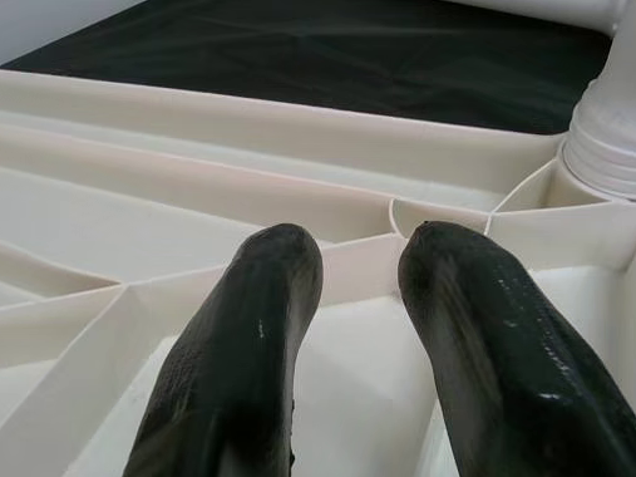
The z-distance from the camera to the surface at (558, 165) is 20.2 cm.
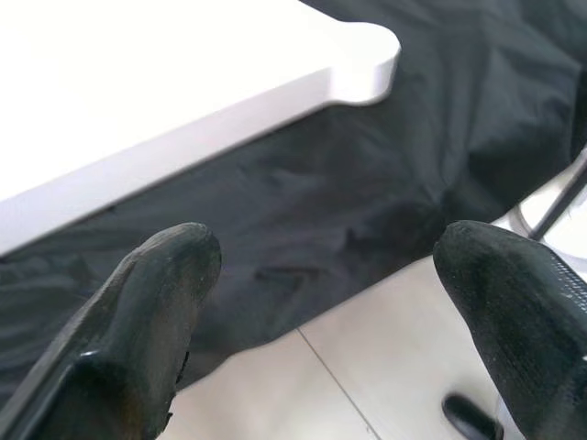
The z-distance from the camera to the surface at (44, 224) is 19.9 cm.
